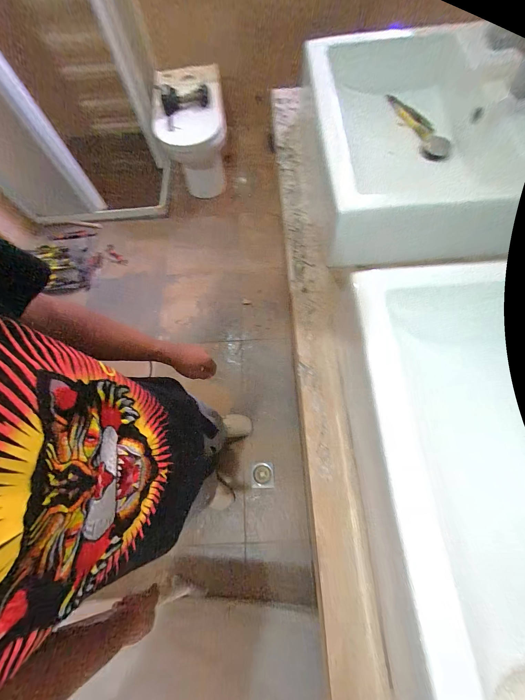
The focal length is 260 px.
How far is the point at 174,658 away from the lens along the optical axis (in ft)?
2.35

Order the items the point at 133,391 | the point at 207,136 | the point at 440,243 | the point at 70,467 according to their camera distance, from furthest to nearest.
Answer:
1. the point at 207,136
2. the point at 440,243
3. the point at 133,391
4. the point at 70,467

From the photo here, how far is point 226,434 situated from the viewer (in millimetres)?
1210

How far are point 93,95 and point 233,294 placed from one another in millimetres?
1769

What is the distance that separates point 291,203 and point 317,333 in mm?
372

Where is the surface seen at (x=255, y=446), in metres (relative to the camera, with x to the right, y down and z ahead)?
(-0.035, 0.461, 1.241)

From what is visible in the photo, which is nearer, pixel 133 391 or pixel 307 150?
pixel 133 391

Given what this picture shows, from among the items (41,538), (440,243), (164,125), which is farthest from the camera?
(164,125)

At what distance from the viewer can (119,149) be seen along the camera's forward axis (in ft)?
6.63

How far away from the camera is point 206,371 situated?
0.58m

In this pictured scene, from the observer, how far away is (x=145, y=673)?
67.2 cm

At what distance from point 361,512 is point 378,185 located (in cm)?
83.2

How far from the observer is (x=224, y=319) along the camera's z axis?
154.2 cm

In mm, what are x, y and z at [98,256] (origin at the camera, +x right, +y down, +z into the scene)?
(-1130, -645, 1800)

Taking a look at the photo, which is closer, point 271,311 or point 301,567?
point 301,567

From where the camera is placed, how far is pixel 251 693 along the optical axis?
62.2 cm

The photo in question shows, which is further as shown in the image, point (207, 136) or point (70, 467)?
point (207, 136)

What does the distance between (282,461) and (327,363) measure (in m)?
0.87

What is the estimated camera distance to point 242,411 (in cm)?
126.9

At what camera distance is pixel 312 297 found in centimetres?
58.7

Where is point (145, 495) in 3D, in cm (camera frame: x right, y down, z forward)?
(-14.3, 17.8, 31.8)

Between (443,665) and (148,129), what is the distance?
2.45 metres

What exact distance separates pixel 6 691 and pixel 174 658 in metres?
0.67
